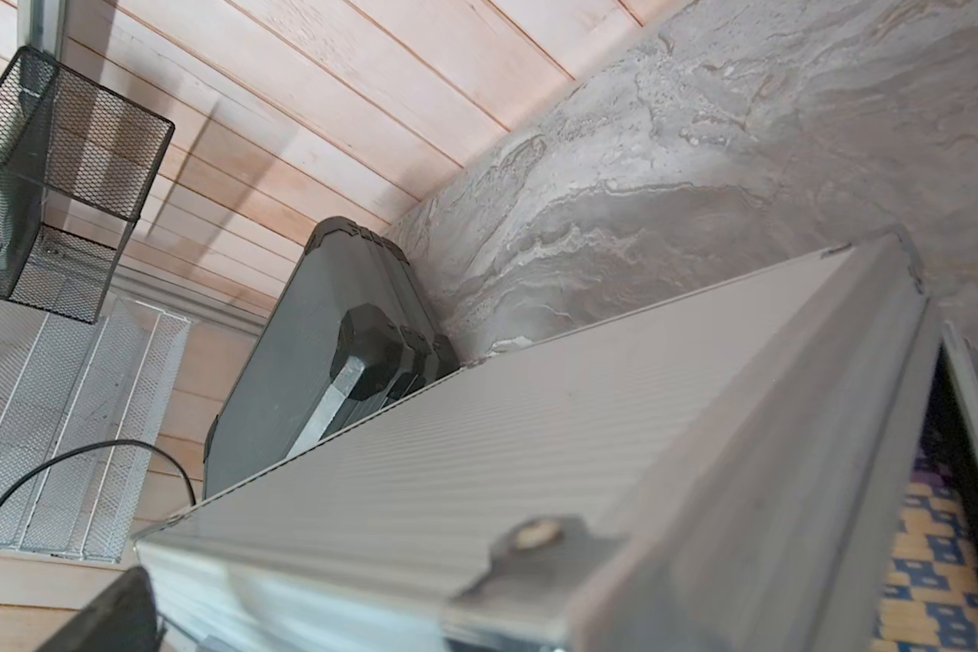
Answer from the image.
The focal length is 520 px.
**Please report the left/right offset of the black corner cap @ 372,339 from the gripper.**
Left: 3 centimetres

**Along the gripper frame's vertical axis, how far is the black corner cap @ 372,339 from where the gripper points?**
Down: 10 centimetres

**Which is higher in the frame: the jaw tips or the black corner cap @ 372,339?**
The black corner cap @ 372,339

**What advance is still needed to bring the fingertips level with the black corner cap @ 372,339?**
Approx. 25 centimetres

